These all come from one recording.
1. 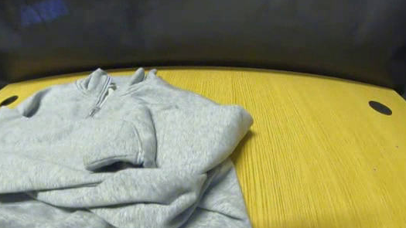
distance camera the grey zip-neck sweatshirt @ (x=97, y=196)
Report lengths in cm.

19.9 centimetres

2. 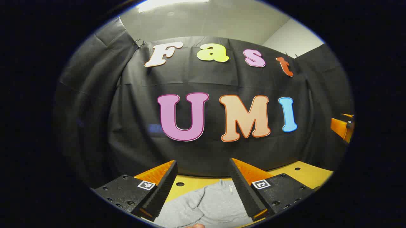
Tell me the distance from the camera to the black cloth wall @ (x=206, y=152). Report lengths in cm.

57.5 centimetres

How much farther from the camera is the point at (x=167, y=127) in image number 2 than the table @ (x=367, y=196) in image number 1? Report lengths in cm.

33.4 centimetres

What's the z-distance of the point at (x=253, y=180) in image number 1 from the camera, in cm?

27.0 centimetres

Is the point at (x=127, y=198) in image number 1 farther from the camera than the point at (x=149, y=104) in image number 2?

No

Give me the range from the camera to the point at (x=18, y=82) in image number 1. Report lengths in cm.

61.2 centimetres

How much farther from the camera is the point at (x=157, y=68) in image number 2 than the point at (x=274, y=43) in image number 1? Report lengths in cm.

8.2 centimetres

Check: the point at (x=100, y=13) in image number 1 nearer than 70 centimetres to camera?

Yes

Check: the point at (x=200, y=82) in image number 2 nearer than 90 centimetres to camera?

Yes

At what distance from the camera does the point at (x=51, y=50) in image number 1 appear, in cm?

54.9 centimetres

